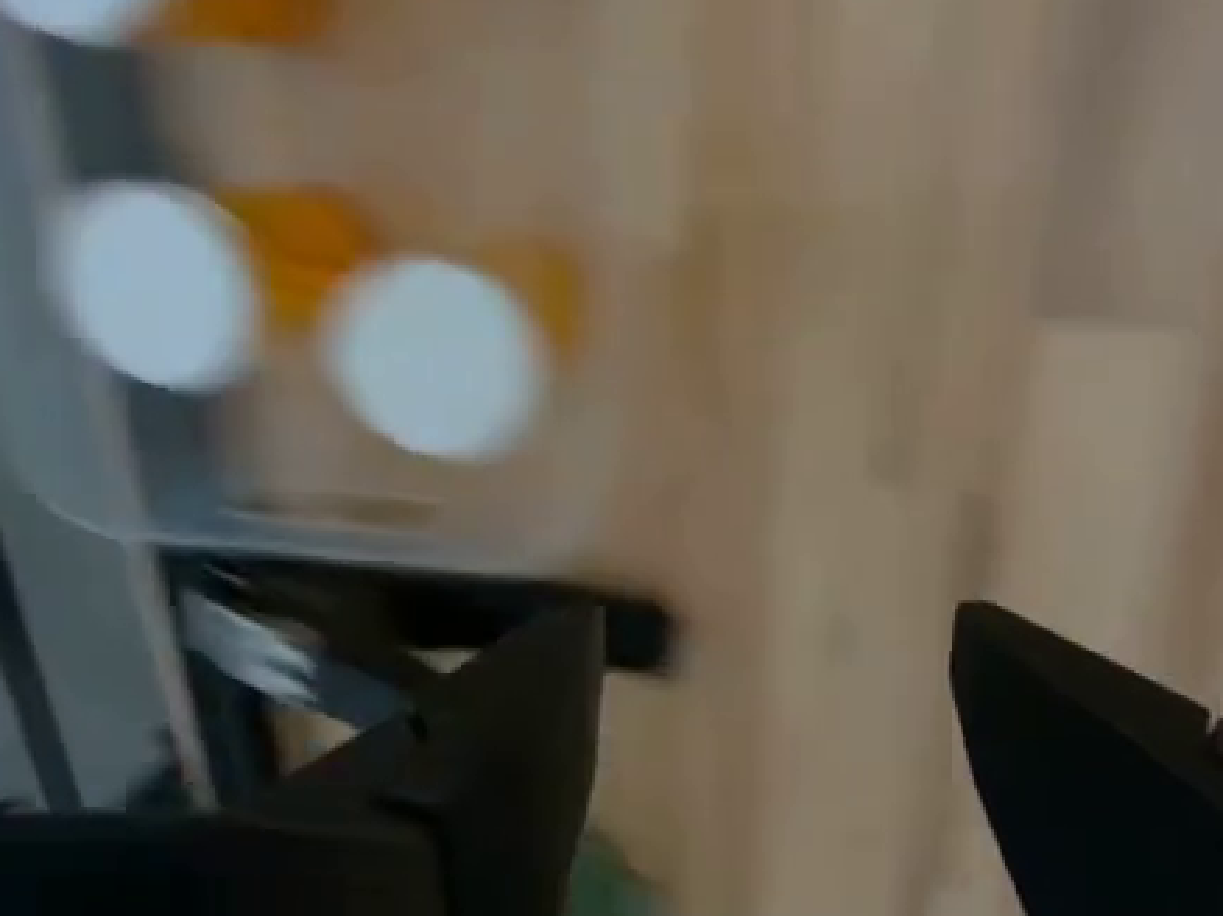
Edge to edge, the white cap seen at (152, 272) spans 4.1 cm.
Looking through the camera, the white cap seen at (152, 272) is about 18.3 cm away.
